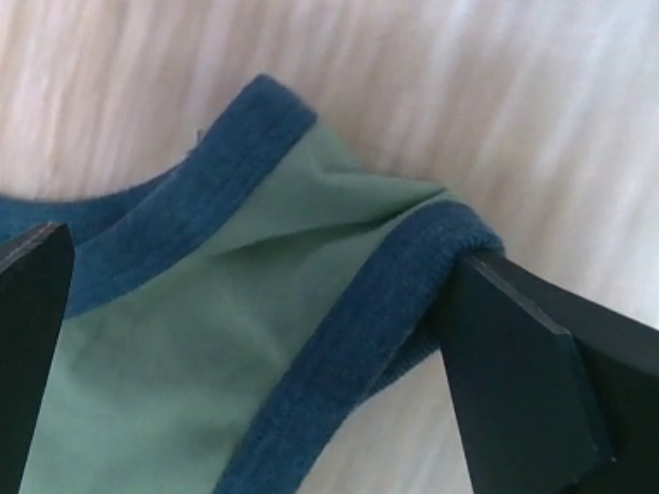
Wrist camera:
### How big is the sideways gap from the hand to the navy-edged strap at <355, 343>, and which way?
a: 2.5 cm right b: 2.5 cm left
a

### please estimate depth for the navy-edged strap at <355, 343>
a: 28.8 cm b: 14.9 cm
b

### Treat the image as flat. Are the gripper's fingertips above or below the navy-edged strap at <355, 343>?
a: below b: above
b

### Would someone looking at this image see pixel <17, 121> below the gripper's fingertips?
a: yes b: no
b

